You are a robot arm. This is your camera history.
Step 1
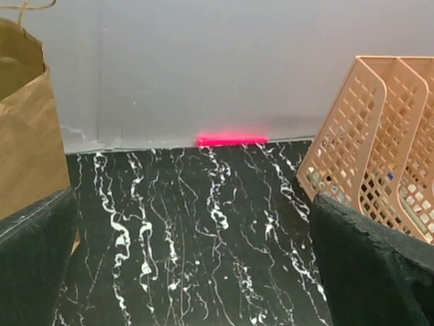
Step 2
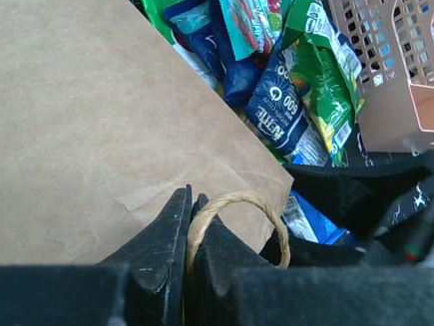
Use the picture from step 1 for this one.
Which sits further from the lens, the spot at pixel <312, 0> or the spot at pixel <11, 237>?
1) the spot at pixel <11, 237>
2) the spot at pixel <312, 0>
2)
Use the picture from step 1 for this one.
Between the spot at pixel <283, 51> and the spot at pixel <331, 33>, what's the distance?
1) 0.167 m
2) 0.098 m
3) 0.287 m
2)
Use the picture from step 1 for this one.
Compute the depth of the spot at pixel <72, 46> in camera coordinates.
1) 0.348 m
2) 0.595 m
2)
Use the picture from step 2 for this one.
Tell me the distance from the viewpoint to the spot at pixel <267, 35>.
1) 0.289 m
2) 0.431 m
2)
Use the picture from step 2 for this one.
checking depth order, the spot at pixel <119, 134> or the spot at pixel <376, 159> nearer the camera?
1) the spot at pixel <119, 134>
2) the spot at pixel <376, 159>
1)
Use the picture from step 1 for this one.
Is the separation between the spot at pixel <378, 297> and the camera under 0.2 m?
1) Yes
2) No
1)
